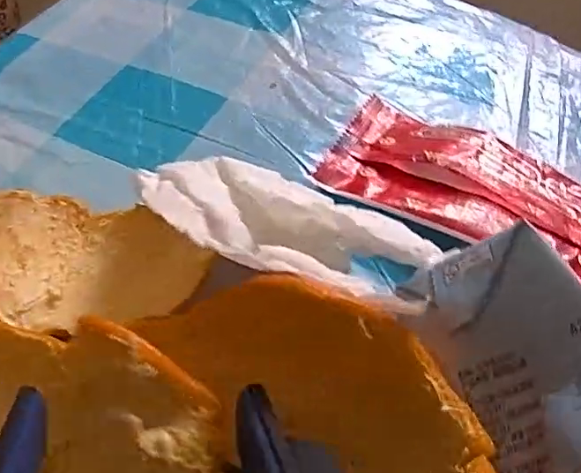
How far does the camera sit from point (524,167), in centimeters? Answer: 20.4
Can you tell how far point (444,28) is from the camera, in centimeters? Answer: 27.9
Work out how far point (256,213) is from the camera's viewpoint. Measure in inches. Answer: 5.9
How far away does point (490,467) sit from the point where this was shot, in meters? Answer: 0.107
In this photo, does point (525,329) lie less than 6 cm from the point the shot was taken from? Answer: no
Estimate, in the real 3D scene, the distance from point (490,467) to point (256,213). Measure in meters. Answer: 0.089
